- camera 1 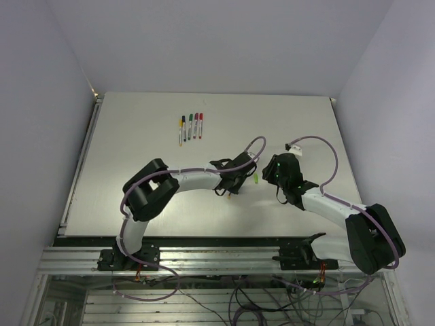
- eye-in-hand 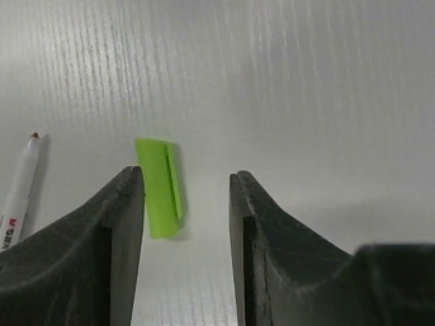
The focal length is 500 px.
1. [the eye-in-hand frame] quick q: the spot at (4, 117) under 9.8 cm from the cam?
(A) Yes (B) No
B
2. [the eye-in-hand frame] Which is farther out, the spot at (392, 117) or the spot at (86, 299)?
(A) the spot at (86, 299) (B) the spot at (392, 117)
B
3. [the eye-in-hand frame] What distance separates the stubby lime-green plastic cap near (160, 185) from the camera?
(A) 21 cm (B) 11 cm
A
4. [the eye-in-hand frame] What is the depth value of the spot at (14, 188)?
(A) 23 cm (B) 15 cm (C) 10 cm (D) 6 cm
A
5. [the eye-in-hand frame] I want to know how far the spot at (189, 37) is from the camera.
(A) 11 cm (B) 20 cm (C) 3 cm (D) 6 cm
B
